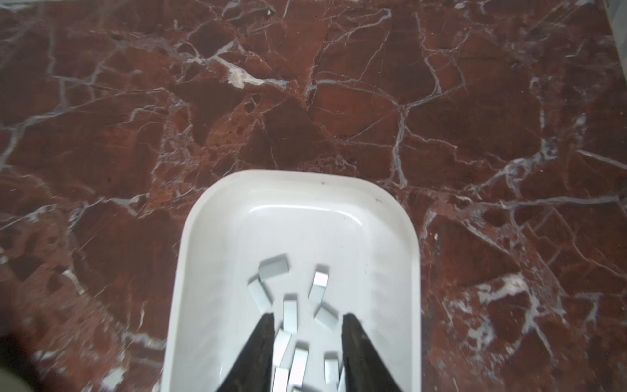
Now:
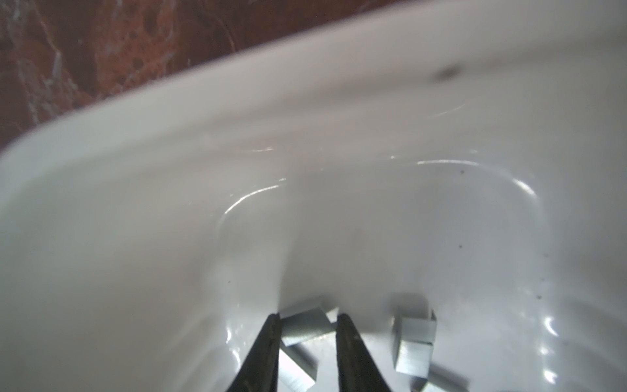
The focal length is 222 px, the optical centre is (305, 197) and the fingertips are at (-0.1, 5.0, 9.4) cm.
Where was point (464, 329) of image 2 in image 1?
[338, 282]
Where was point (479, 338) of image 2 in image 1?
[343, 287]
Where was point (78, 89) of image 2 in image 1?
[194, 141]
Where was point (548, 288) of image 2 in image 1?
[369, 268]
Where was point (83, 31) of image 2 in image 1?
[208, 122]
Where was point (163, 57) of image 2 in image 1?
[240, 143]
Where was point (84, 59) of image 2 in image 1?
[203, 132]
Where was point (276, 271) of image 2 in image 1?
[266, 242]
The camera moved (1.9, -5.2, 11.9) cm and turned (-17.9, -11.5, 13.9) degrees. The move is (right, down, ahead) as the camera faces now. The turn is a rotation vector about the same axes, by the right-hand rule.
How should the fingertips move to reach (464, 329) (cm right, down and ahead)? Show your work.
Match in image 1: (338, 282)
Lens distortion: small
Without the rotation = (338, 282) rotated by (17.9, 11.5, -13.9) degrees = (393, 196)
Disparity in y = 196 - 329 = -133 px
Pixels from centre = 196 - 197 = -1 px
Depth = (focal length * move down - pixels from centre * move ahead) / disparity = (222 * (-5.2) - (-1) * 11.9) / (-133) = (-1154.4 - (-11.9)) / (-133) = -1142.5 / (-133) = 8.6 cm
Right of the camera: about 6.2 cm
Down from the camera: about 4.8 cm
From the fingertips = (right, down, depth) - fingertips = (6.2, 4.8, 8.6) - (-0.1, 5.0, 9.4) = (6.3, -0.2, -0.8) cm
Between the fingers? no
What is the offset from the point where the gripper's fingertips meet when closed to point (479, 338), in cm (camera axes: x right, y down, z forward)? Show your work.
Match in image 1: (343, 287)
Lens distortion: small
Without the rotation = (343, 287) rotated by (17.9, 11.5, -13.9) degrees = (399, 200)
Disparity in y = 200 - 338 = -138 px
Pixels from centre = 200 - 197 = 3 px
Depth = (focal length * move down - pixels from centre * move ahead) / disparity = (222 * (-5.2) - 3 * 11.9) / (-138) = (-1154.4 - 35.7) / (-138) = -1190.1 / (-138) = 8.6 cm
Right of the camera: about 6.8 cm
Down from the camera: about 5.2 cm
From the fingertips = (right, down, depth) - fingertips = (6.8, 5.2, 8.6) - (-0.1, 5.0, 9.4) = (6.9, 0.2, -0.8) cm
Between the fingers? no
